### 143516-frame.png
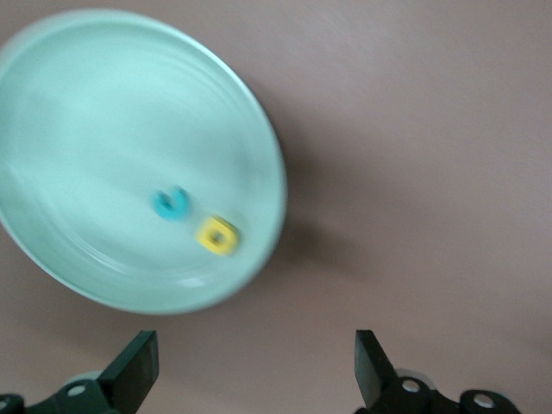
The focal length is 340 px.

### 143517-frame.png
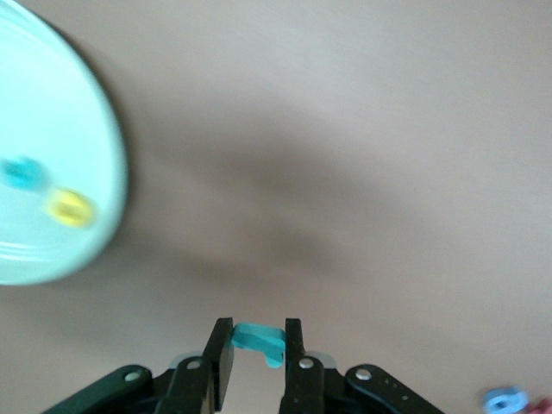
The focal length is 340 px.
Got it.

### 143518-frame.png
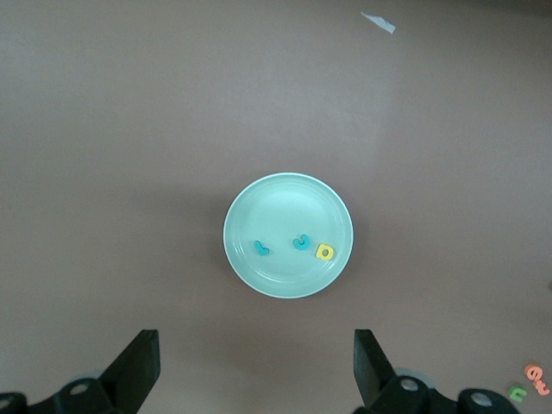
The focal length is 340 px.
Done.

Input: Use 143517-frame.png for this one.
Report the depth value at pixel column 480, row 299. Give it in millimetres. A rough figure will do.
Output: That's 270 millimetres.
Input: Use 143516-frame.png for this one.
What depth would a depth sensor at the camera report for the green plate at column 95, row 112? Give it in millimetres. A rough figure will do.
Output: It's 221 millimetres away.
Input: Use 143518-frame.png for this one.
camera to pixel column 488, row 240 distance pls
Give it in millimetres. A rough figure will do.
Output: Maybe 532 millimetres.
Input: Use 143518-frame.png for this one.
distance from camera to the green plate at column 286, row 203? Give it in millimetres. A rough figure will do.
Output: Around 522 millimetres.
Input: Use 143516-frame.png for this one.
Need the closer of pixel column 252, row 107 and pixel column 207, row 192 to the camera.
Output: Pixel column 252, row 107 is in front.
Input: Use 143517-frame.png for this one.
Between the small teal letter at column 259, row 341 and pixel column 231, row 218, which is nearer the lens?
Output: I'd say the small teal letter at column 259, row 341.
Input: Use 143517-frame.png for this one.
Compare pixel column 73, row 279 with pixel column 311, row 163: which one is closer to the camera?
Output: Pixel column 311, row 163 is closer to the camera.
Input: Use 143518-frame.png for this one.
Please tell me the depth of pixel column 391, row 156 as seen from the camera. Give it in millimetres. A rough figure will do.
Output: I'd say 512 millimetres.
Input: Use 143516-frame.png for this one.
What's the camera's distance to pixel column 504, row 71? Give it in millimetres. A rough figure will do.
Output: Somewhere near 206 millimetres.
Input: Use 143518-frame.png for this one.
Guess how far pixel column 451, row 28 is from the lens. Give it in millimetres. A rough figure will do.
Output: 477 millimetres from the camera.
